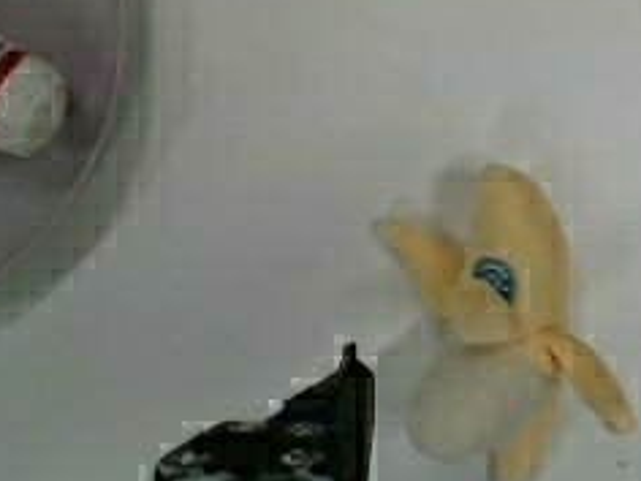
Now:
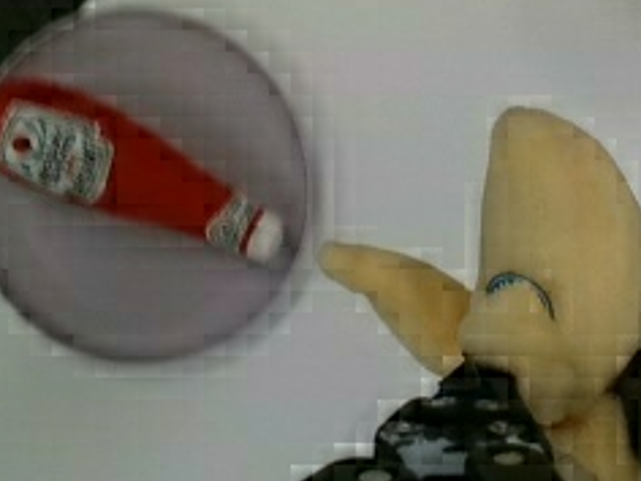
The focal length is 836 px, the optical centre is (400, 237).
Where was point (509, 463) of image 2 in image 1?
on the gripper
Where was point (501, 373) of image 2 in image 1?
on the gripper
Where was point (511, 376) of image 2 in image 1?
on the gripper
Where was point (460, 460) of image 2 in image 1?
on the gripper
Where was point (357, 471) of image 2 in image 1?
on the gripper
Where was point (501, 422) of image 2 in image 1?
on the gripper
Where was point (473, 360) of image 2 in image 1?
on the gripper
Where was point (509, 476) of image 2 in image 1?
on the gripper
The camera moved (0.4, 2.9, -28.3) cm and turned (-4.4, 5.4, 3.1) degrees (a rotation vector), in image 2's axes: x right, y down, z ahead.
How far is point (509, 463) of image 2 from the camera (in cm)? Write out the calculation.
In image 1: it moves with the camera, so can't triangulate
Estimated depth ≈ 11.2 cm
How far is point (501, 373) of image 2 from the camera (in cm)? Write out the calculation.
In image 1: it moves with the camera, so can't triangulate
Estimated depth ≈ 15.0 cm
